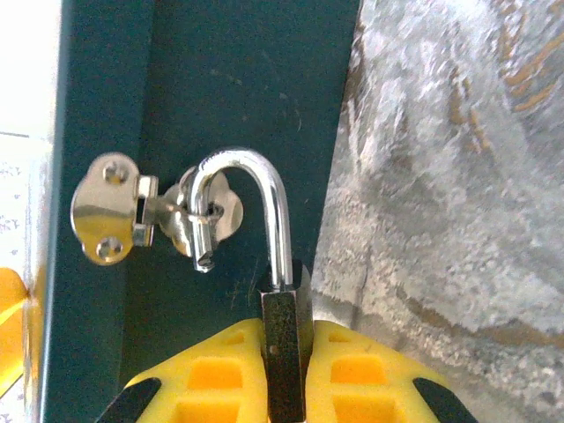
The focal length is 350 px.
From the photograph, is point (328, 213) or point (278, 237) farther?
point (328, 213)

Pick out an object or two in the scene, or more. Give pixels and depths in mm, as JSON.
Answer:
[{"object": "padlock", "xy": [284, 330], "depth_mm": 71}]

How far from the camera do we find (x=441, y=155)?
82 millimetres

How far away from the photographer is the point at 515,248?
0.227ft

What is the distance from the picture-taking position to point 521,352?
6.8 centimetres

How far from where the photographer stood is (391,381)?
0.06 metres

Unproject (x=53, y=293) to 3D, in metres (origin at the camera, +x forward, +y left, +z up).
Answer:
(0.068, 0.046, -0.016)

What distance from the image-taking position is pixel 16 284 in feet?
0.44

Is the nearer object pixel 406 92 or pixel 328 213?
pixel 406 92

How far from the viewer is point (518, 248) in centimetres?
6.9

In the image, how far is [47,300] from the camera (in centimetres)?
6.8

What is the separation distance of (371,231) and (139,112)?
0.217 ft

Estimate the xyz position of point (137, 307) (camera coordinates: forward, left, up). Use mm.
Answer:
(80, 34, -23)

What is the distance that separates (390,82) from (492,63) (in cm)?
2.6

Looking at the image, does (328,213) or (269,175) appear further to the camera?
(328,213)

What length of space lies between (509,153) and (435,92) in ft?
0.08

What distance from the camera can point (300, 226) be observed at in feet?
0.35

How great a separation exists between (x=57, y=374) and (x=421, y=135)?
0.324ft
